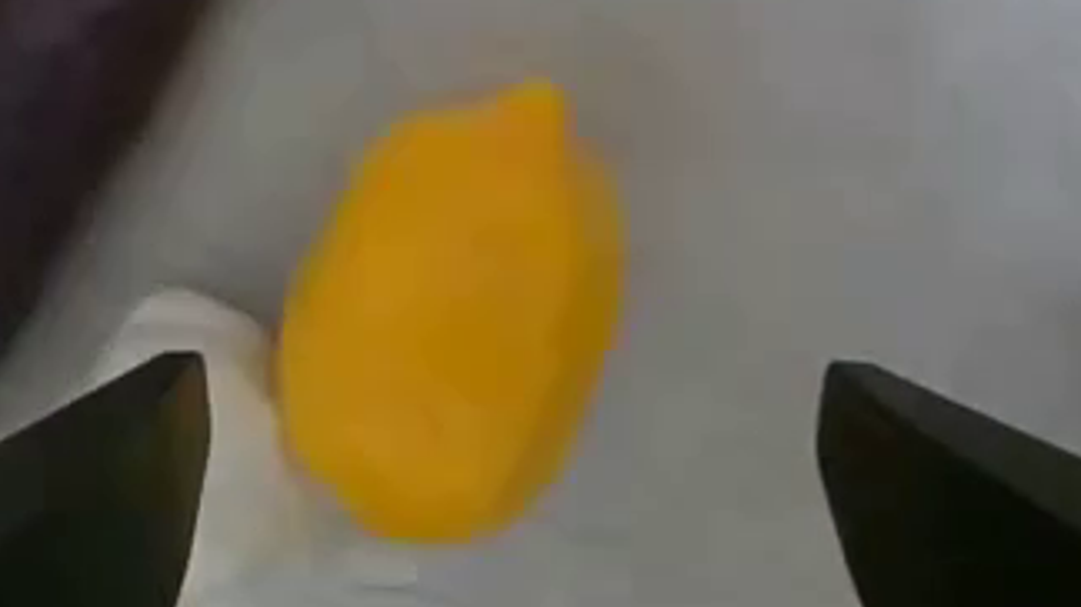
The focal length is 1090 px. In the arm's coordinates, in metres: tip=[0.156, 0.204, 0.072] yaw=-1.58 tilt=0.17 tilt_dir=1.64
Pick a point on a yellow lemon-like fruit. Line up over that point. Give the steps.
Yellow lemon-like fruit: at (452, 308)
Going straight down, the gripper lands at: (548, 232)
Error right in the picture ~ -0.012 m
Error up in the picture ~ -0.010 m
Picture right, in the arm's axes = (cos(yaw), sin(yaw)) = (cos(-1.58), sin(-1.58)) = (-0.009, -1.000)
Picture up, in the arm's axes = (-sin(yaw), cos(yaw)) = (1.000, -0.009)
Move = error right * picture right + error up * picture up = -0.012 * (-0.009, -1.000) + (-0.010) * (1.000, -0.009) = (-0.010, 0.012) m
Target = tip + move = (0.156, 0.204) + (-0.010, 0.012) = (0.146, 0.216) m
Length of the move = sqrt((-0.010)**2 + 0.012**2) = 0.016 m
Lined up before the move (within 0.02 m)? 0.016 < 0.02, so yes
